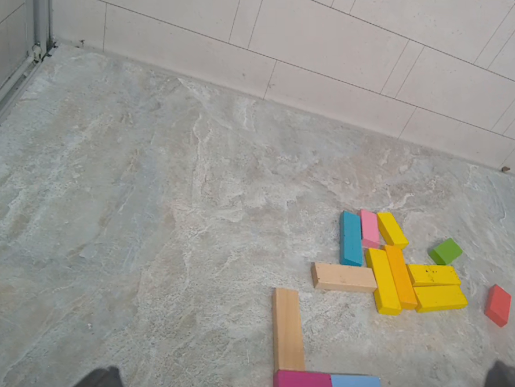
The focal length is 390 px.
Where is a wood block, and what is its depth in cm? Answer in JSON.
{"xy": [285, 301], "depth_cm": 43.7}
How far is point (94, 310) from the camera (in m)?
0.363
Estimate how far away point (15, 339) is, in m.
0.325
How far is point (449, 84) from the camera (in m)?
0.806
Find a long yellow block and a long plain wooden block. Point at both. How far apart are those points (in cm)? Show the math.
Long yellow block: at (385, 294), depth ~ 50.2 cm
Long plain wooden block: at (335, 277), depth ~ 48.7 cm
Difference in the image plane ~ 7.1 cm
Depth difference = 50.2 - 48.7 = 1.5 cm
Total distance = sqrt(difference in the image plane**2 + depth difference**2) = sqrt(7.1**2 + 1.5**2) = 7.3 cm
